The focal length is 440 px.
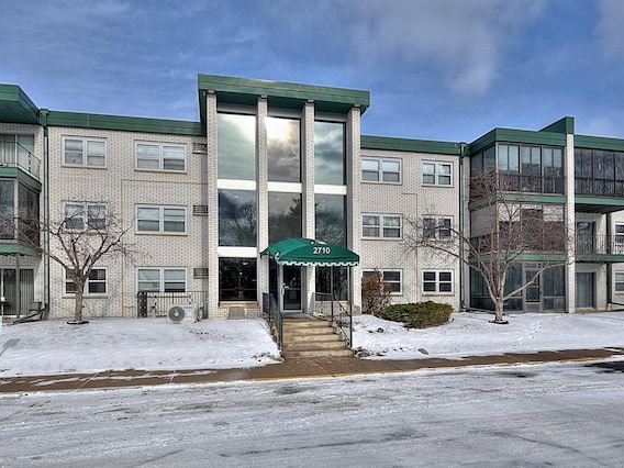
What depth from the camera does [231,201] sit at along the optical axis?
1834 cm

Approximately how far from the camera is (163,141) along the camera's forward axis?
63.3 ft

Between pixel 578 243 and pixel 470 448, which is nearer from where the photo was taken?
pixel 470 448

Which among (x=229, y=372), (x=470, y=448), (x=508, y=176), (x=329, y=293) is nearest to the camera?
(x=470, y=448)

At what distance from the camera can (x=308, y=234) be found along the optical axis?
1843 centimetres

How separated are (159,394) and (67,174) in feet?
44.0

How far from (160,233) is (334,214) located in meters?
7.76

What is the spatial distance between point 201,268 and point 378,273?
8.21 metres

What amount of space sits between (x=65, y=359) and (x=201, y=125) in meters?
11.6

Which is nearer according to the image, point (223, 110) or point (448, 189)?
point (223, 110)

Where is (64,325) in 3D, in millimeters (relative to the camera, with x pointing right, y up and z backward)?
(-8586, -3179, -14789)

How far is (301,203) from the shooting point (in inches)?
747

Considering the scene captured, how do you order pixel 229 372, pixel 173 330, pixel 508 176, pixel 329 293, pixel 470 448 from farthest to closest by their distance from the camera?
pixel 508 176, pixel 329 293, pixel 173 330, pixel 229 372, pixel 470 448

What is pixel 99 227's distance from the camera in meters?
17.0

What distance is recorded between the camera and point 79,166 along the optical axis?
724 inches

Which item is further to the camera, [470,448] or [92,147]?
[92,147]

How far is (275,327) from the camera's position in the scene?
14.6m

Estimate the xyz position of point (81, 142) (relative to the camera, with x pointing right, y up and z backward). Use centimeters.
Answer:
(-999, 398, -1855)

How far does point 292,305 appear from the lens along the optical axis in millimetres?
18326

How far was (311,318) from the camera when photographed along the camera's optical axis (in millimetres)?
16213

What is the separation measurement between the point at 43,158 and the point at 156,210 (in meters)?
5.05

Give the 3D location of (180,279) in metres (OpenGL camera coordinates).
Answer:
(-5.84, -2.03, -19.16)

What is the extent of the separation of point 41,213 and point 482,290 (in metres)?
20.8
